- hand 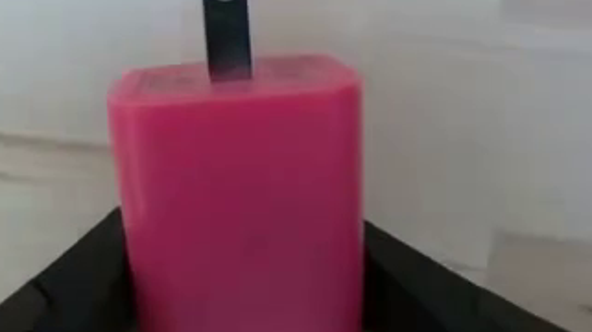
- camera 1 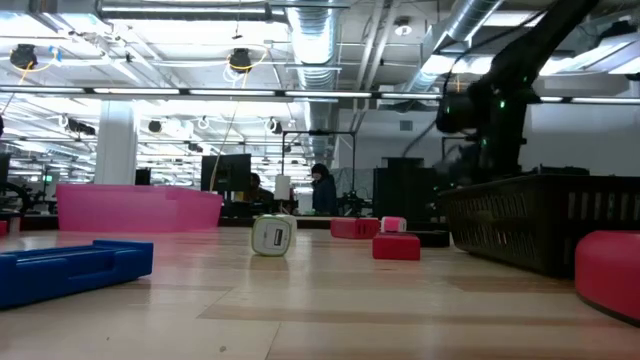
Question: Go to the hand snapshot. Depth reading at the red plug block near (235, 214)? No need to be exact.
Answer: 3 inches.

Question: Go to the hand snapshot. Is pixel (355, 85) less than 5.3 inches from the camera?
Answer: Yes.

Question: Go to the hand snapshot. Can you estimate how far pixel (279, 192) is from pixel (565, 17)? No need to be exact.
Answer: 3 inches.

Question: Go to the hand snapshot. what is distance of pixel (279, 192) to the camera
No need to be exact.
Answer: 3 inches.

